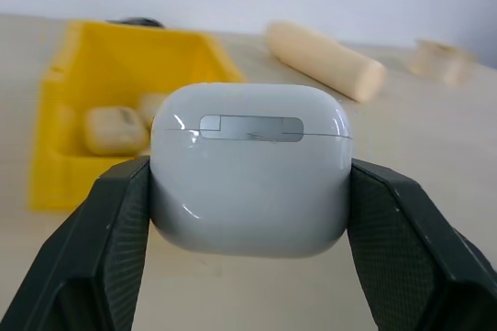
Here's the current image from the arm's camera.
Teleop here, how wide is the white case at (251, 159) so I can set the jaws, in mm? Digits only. 49
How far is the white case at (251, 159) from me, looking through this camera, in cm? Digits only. 8.7
